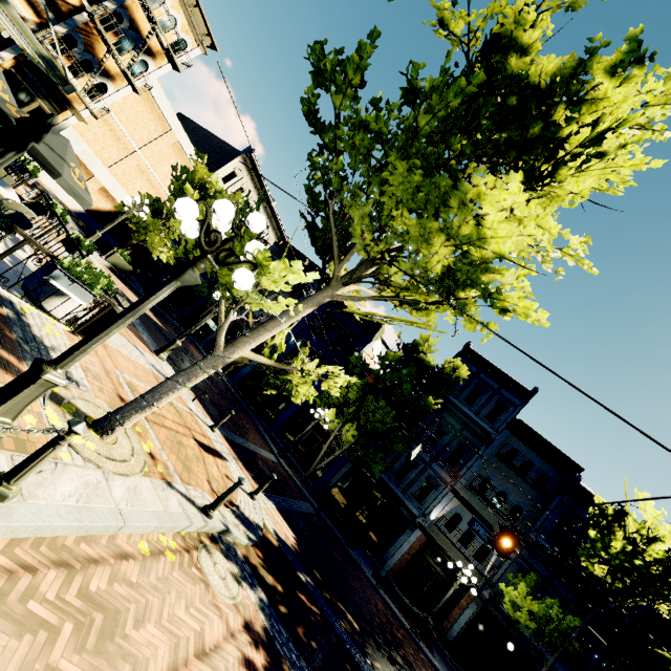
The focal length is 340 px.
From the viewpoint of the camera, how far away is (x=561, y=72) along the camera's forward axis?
4.47 meters

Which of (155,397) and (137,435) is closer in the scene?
(155,397)

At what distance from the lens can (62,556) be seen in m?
3.30

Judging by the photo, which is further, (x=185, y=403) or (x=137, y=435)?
(x=185, y=403)

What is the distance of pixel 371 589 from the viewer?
14.1 meters

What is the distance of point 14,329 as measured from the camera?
529 centimetres

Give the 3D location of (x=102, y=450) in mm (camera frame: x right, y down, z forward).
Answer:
(-3387, 1667, 4871)

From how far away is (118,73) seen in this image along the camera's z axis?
17.6 meters

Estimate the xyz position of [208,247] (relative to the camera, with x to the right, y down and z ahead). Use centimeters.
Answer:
(-147, -101, 388)

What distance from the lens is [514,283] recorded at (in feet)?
15.0

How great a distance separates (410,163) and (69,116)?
2171cm

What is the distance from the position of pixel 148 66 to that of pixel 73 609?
24.2 metres

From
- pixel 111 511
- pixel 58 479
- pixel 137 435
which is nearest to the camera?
pixel 58 479

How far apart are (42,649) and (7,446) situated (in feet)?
6.55

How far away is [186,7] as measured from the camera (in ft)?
58.1

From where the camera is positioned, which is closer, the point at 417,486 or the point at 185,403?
the point at 185,403

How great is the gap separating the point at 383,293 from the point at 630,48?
15.3 feet

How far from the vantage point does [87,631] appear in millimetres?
2971

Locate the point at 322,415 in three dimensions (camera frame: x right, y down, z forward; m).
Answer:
(-0.75, 4.60, 19.23)

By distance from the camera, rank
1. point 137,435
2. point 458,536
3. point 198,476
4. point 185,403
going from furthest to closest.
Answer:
point 458,536, point 185,403, point 198,476, point 137,435

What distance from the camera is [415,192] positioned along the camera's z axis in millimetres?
4359

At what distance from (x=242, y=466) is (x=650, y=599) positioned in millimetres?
16351

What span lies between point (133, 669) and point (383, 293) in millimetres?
6223
